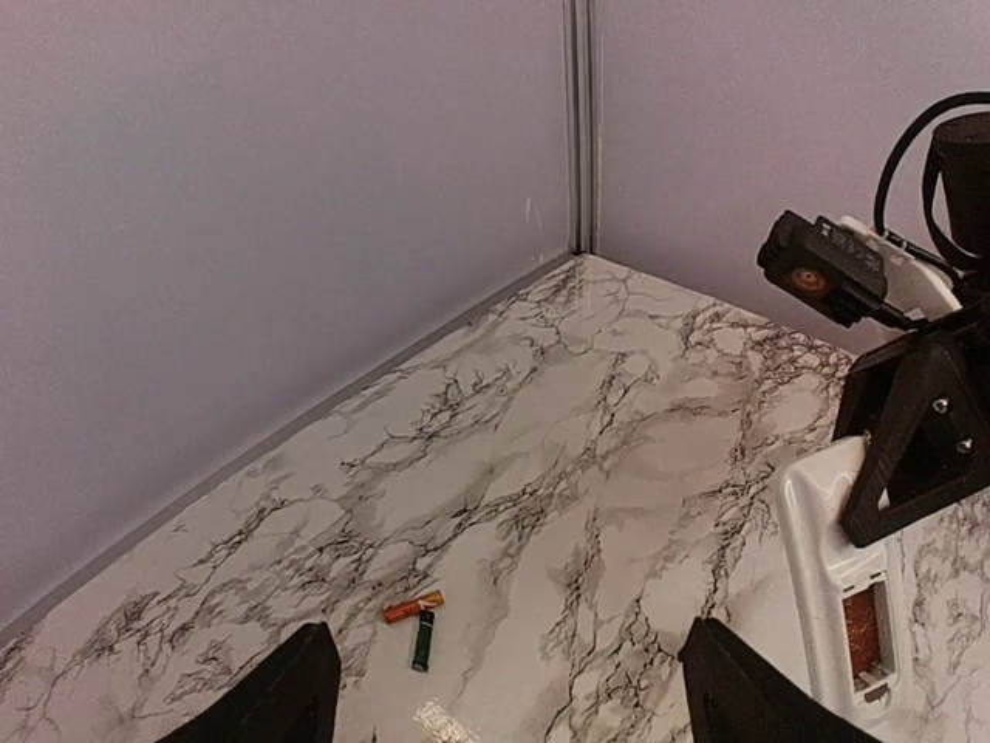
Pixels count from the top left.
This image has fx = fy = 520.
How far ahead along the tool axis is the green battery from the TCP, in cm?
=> 15.8 centimetres
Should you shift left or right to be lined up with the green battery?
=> left
